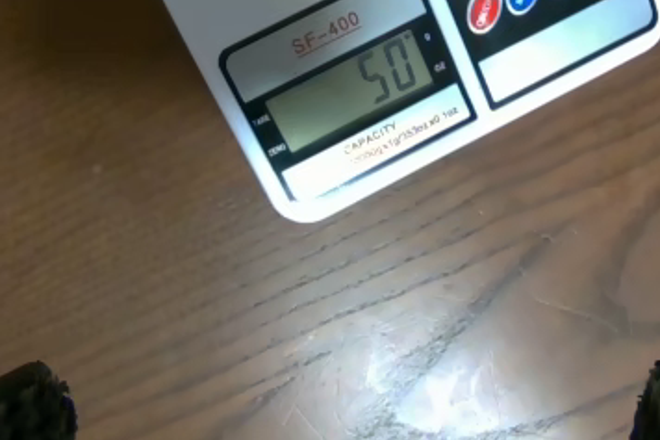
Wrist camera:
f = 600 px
Could you tell me the side and height adjustment to line the gripper up with the display at pixel (355, 82) (inches)? Answer in a sentence.
You'd go 0.1 inches left and 0.8 inches up.
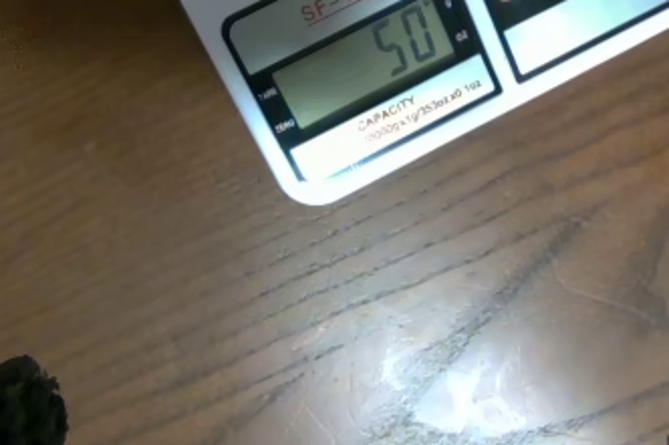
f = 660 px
Could you tell me the side and height adjustment to line the gripper up with the scale at pixel (412, 15) (inches)? Answer in a sentence.
You'd go 0.4 inches right and 1.2 inches up.
